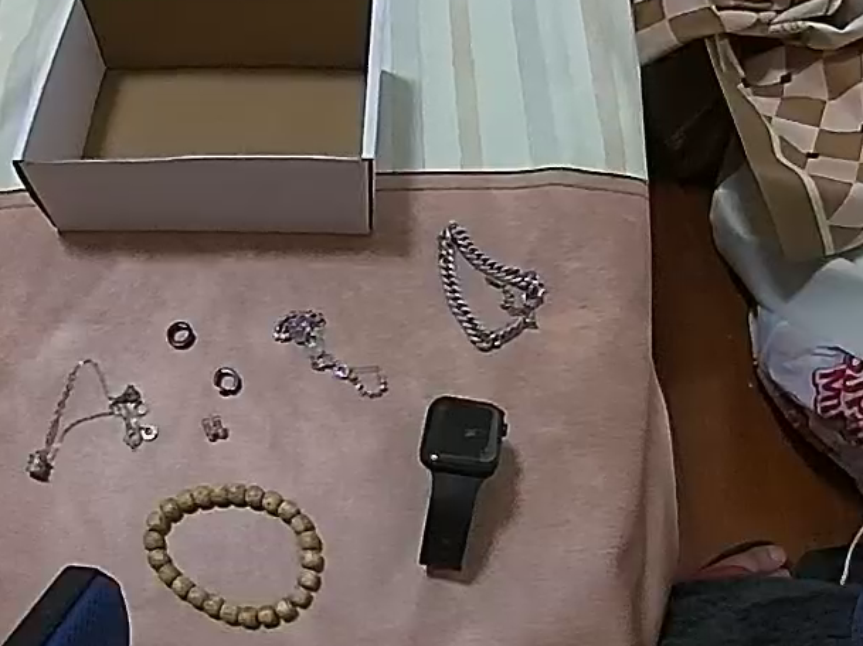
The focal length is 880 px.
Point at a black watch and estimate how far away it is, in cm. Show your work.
Location: (459, 428)
Edges: (437, 568), (470, 400)
Apparent size = sqrt((470 - 437)**2 + (568 - 400)**2) = 171 px
Real size ~ 7.7 cm
Distance = focal length * real size / apparent size = 880 * 7.7 / 171 = 39.6 cm
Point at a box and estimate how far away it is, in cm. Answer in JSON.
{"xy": [192, 108], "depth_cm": 48.5}
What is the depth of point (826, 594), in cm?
35.3
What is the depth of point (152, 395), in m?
0.41
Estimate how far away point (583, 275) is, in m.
0.47
